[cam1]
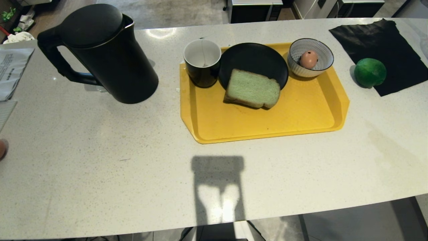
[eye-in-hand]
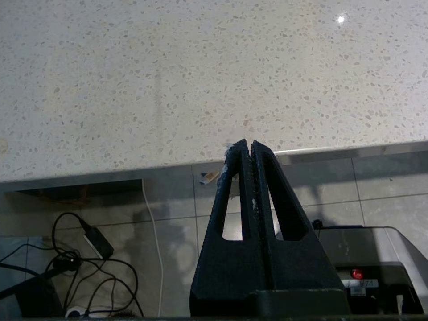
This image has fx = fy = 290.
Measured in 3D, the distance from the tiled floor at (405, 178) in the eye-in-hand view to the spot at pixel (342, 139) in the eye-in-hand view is 1.021 m.
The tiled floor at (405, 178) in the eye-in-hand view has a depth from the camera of 1.055 m.
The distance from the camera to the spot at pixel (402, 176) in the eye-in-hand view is 1.058 m.
